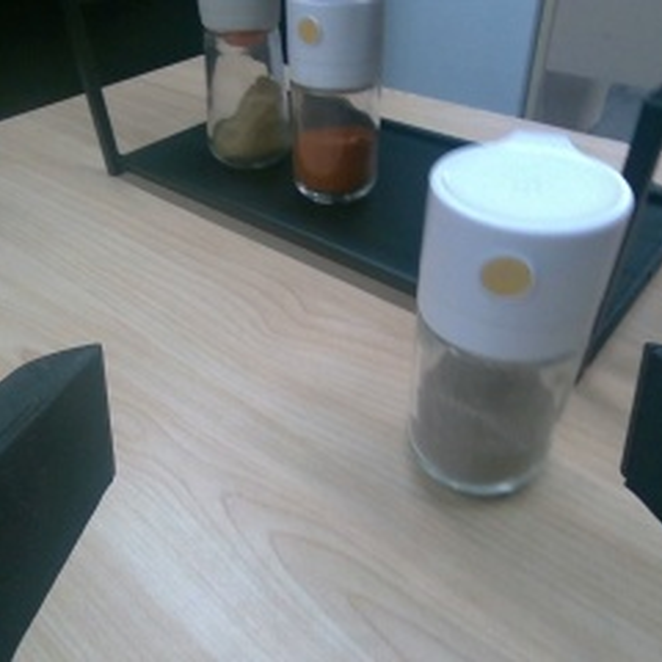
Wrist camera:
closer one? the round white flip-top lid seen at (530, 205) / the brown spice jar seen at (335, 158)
the round white flip-top lid
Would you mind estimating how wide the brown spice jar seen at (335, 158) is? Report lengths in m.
0.056 m
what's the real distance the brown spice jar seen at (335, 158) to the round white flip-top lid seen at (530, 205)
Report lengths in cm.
24.8 cm
